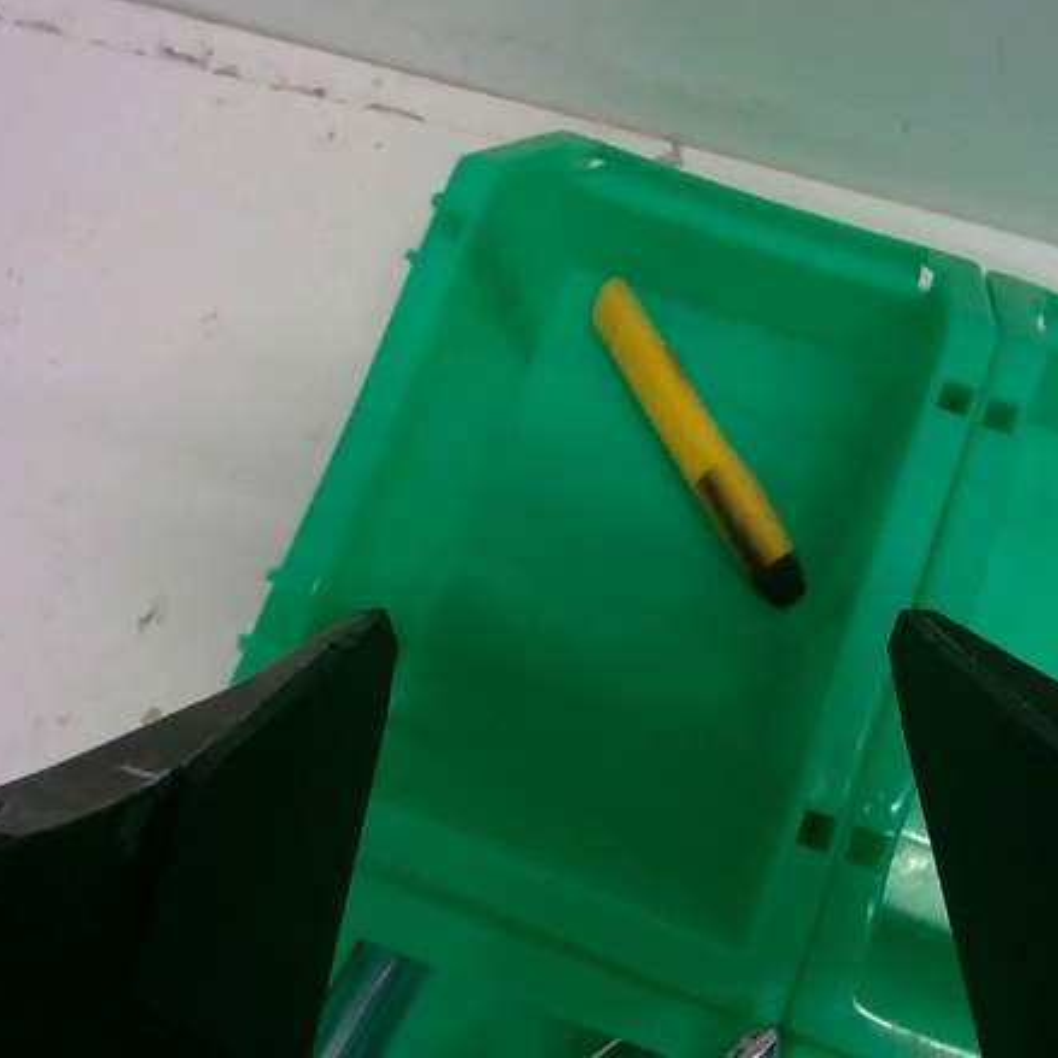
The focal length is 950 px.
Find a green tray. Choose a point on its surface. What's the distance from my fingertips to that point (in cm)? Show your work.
Where the fingertips would meet: at (640, 635), depth ≈ 14.9 cm
Green tray: at (622, 757), depth ≈ 24.9 cm
Ahead = object depth - fingertip depth = 24.9 - 14.9 = 10.0 cm
Right of the fingertips ≈ -0.6 cm
Down from the fingertips ≈ 4.8 cm
Distance = √(ahead² + right² + down²) = √(10.0² + (-0.6)² + 4.8²) = 11.1 cm
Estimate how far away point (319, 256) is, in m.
0.290
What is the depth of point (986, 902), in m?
0.109
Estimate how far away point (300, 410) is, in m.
0.279
